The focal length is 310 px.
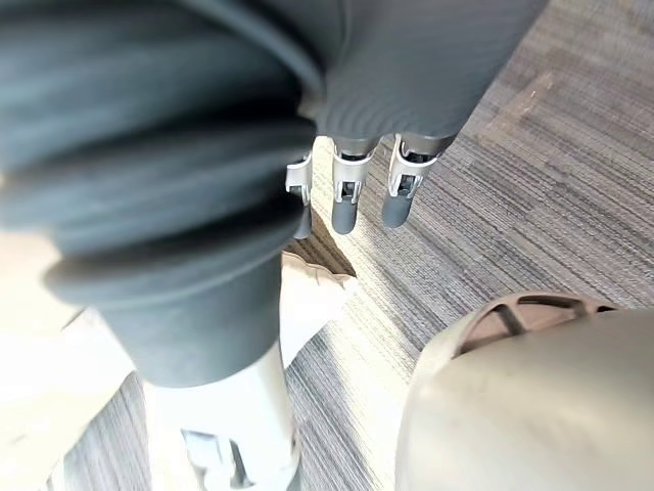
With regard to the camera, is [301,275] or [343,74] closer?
[343,74]

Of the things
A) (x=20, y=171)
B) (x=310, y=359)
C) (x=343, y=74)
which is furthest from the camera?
(x=310, y=359)

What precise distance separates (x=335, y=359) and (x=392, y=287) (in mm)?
176

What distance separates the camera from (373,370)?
55.8cm

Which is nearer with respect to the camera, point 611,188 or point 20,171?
point 20,171

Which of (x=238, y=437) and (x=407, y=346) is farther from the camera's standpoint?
(x=407, y=346)

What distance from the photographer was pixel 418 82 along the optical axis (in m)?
0.071

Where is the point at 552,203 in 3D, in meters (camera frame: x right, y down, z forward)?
(0.361, -0.088, 0.479)

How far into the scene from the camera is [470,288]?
1.655ft

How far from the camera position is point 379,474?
52.9 cm

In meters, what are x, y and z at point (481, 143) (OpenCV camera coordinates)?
(0.280, -0.200, 0.534)

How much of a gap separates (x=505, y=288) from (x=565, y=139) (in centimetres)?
25.6

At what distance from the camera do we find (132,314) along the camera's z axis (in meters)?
0.053

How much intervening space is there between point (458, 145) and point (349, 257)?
279 mm

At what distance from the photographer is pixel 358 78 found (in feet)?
0.219

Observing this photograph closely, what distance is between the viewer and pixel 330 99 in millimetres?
71

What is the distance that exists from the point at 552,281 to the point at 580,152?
0.681ft

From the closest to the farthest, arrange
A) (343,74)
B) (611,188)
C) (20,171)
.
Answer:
1. (20,171)
2. (343,74)
3. (611,188)

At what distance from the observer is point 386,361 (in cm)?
55.1

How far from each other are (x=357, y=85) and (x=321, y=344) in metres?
0.575

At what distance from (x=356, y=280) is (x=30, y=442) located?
848 millimetres

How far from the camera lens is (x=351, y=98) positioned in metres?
0.072

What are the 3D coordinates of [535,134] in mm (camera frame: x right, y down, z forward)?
(353, -205, 504)
